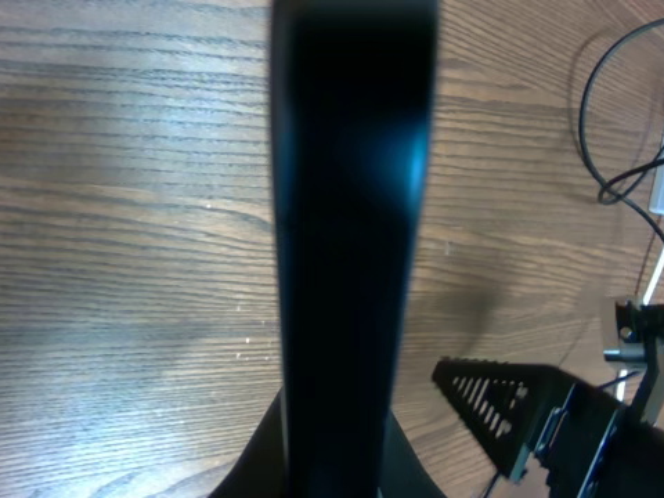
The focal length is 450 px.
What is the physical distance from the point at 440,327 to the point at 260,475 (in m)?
0.327

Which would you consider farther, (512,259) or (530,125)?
(512,259)

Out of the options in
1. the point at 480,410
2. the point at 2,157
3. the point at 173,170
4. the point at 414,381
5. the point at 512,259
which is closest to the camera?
the point at 2,157

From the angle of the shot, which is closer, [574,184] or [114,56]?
[114,56]

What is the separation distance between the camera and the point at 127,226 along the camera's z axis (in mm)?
229

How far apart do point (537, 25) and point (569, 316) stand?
282 mm

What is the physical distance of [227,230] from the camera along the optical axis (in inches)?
10.12

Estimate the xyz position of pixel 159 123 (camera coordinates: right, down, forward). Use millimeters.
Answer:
(-88, -64, 227)

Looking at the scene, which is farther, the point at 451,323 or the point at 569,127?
the point at 569,127

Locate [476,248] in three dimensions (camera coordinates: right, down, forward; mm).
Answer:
(118, -1, 372)

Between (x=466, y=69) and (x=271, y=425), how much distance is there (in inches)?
12.45

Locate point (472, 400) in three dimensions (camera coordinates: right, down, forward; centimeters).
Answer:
(8.6, 9.4, 28.0)

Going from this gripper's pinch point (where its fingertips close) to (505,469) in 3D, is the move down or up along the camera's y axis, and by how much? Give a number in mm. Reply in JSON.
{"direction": "down", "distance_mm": 86}

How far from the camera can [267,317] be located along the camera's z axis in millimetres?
283

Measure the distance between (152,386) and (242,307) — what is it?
6.8 centimetres

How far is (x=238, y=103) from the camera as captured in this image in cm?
24.6

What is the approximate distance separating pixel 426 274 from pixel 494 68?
0.536ft

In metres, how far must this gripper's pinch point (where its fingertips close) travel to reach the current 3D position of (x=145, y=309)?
0.177

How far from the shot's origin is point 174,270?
24.6 cm

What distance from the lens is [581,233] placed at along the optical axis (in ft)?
1.471

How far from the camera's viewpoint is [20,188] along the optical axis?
0.201 m

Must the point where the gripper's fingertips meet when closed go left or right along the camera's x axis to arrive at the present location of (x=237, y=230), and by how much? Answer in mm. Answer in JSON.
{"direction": "left", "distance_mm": 51}

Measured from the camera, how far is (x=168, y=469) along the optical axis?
0.884 ft

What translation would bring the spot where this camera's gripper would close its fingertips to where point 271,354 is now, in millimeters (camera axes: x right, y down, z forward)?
(-35, 35, 196)

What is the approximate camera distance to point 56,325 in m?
0.220

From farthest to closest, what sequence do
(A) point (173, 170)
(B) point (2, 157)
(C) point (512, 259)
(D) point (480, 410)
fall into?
(C) point (512, 259) > (D) point (480, 410) > (A) point (173, 170) > (B) point (2, 157)

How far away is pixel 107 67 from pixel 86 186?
5.8 centimetres
